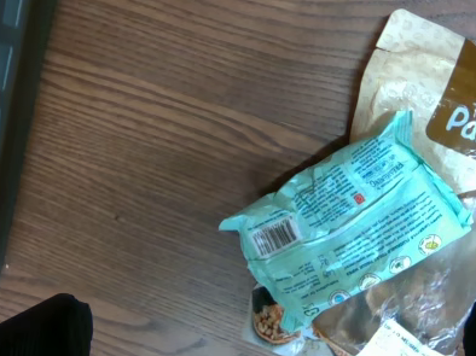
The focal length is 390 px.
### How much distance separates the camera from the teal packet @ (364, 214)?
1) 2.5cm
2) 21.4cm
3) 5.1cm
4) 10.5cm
2

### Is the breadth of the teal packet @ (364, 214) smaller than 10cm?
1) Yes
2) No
1

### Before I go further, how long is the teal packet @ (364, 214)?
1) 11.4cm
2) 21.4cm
1

